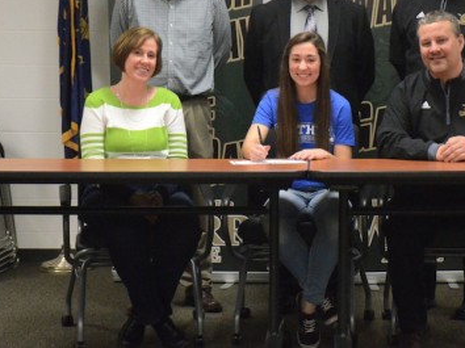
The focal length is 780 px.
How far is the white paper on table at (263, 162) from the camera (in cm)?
265.0
